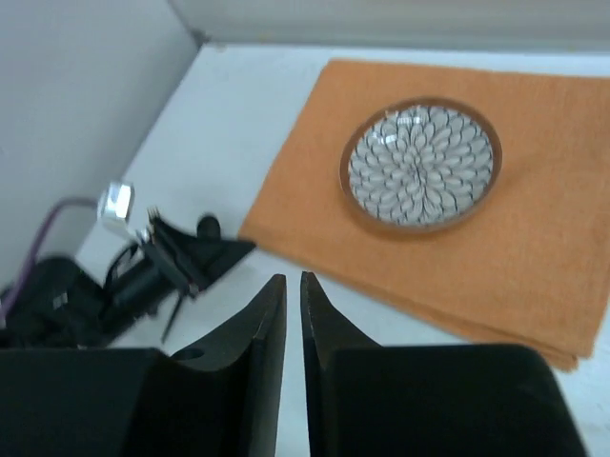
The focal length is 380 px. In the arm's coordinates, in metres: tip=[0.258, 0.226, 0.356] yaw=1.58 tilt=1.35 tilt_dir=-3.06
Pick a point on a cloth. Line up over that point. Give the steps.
Cloth: pixel (534, 257)
Spot straight below the gripper: (395, 370)
Error right in the image ≈ 0.167 m
Error up in the image ≈ 0.109 m
Image right, in the arm's axes = (cos(yaw), sin(yaw)) = (cos(1.58), sin(1.58)) = (-0.009, 1.000)
Image up, in the arm's axes = (-sin(yaw), cos(yaw)) = (-1.000, -0.009)
Move = error right · image right + error up · image up = 0.167 · (-0.009, 1.000) + 0.109 · (-1.000, -0.009) = (-0.111, 0.166) m
Target = tip + move = (0.258, 0.226) + (-0.111, 0.166) = (0.147, 0.392) m
Distance to move = √((-0.111)² + 0.166²) = 0.200 m
Lined up before moving (within 0.02 m)? 0.200 ≥ 0.02, so no
